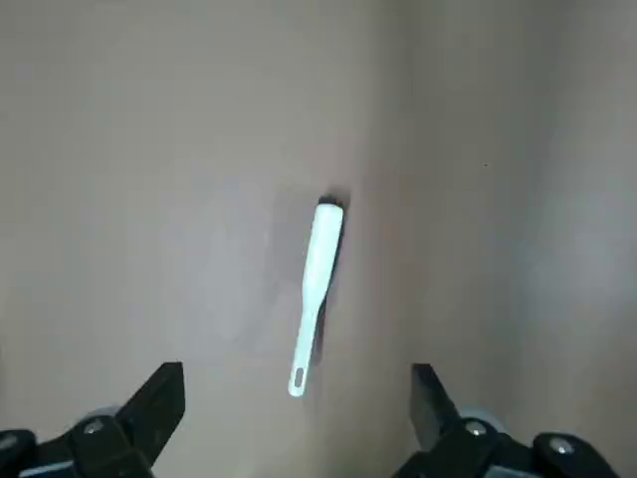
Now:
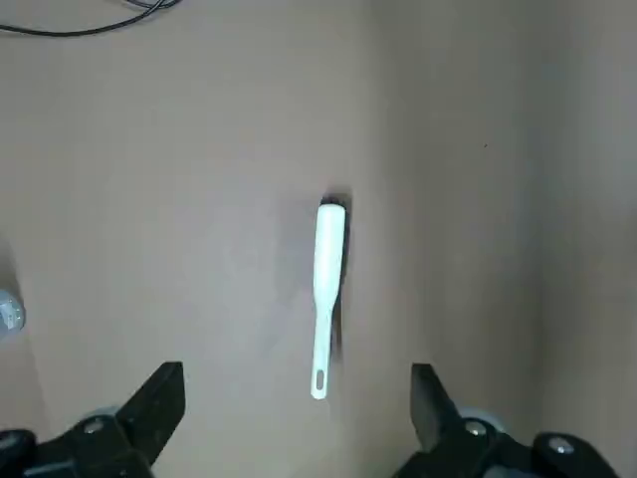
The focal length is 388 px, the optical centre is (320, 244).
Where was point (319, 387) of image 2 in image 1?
[298, 385]
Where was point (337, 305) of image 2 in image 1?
[323, 304]
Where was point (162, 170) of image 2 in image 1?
[160, 150]
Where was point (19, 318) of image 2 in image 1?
out of view
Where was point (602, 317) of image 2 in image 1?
[574, 339]
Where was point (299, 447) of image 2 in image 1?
[269, 442]
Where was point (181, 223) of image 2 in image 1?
[174, 206]
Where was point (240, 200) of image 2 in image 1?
[237, 190]
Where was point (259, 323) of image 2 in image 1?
[243, 315]
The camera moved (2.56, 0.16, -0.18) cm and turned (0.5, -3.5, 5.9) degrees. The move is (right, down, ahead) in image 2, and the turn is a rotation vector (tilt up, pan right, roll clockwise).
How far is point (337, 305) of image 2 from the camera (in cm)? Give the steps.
Same point in image 1: (323, 304)
Lens distortion: small
Without the rotation = (323, 304) rotated by (-0.5, 3.5, -5.9) degrees = (353, 306)
Disparity in x = 353 - 337 = 16 px
Pixels from centre = 353 - 320 = 33 px
Depth = (focal length × move right - pixels from centre × move ahead) / disparity = (388 × 2.56 - 33 × (-0.18)) / 16 = (993.28 - (-5.94)) / 16 = 999.22 / 16 = 62.5 cm
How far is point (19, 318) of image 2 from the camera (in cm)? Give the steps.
Same point in image 1: out of view, so can't triangulate
Depth ≈ 62.3 cm
